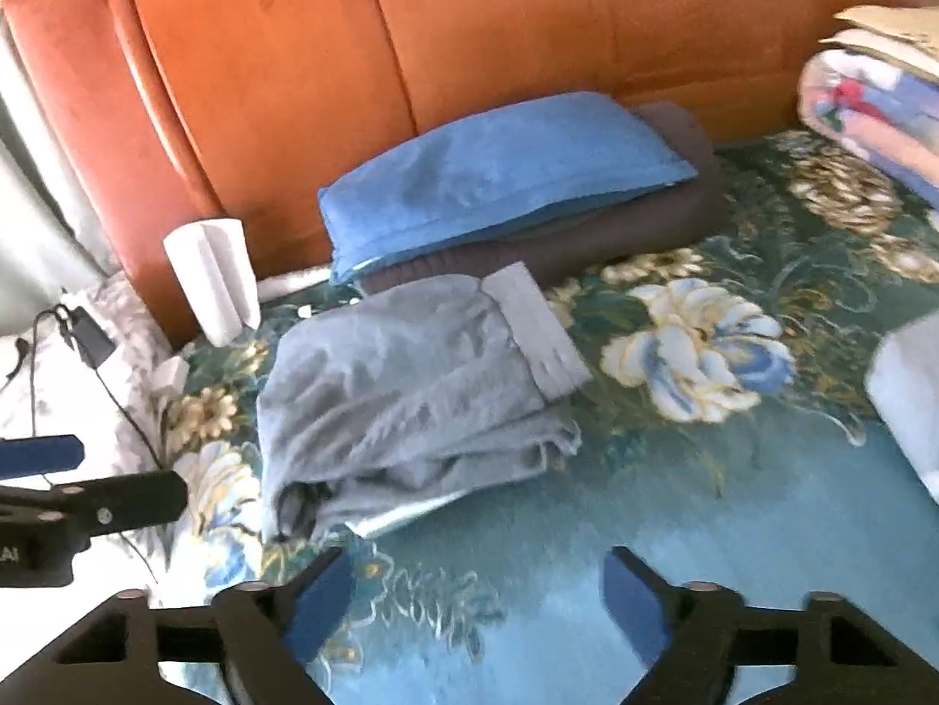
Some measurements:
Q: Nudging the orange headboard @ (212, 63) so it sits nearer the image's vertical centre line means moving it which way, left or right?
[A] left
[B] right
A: B
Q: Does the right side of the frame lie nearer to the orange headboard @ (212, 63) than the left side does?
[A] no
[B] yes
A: A
